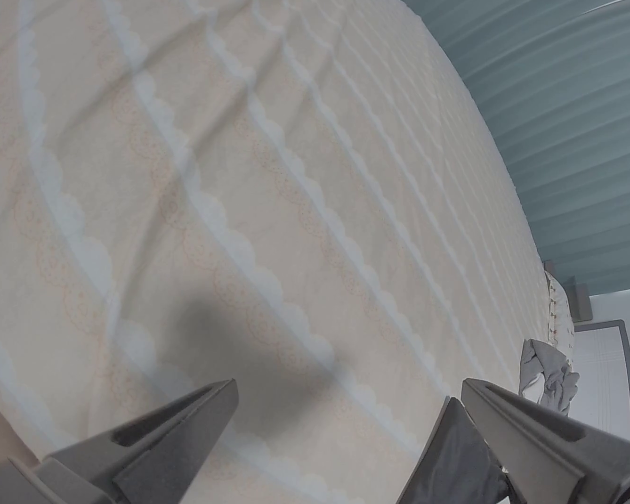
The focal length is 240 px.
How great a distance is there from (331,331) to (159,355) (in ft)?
0.36

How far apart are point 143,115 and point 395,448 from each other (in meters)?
0.32

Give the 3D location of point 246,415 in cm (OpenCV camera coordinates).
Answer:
(-4.2, 9.2, 12.1)

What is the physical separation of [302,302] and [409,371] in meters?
0.13

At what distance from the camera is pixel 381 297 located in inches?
8.03

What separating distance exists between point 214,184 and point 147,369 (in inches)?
4.36

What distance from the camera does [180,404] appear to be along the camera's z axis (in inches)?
2.64

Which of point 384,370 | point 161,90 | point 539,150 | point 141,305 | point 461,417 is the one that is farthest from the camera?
point 539,150

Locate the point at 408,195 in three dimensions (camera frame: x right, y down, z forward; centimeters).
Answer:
(10.8, -6.7, 27.0)

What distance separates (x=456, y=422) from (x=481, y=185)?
517 millimetres

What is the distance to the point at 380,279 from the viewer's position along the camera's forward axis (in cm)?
20.8

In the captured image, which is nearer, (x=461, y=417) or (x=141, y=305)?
(x=141, y=305)

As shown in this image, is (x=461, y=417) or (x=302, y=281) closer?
(x=302, y=281)

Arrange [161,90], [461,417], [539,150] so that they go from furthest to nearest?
1. [539,150]
2. [461,417]
3. [161,90]

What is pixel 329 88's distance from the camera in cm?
23.5

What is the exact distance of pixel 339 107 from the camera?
9.32 inches

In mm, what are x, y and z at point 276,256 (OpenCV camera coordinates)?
(-25, 3, 160)

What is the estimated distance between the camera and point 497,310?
378 mm

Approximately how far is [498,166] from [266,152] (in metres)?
0.98

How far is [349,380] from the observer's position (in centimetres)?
16.5

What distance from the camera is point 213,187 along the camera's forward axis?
14.7cm

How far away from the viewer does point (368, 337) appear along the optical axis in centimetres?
18.6

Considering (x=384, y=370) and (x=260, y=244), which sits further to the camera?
(x=384, y=370)
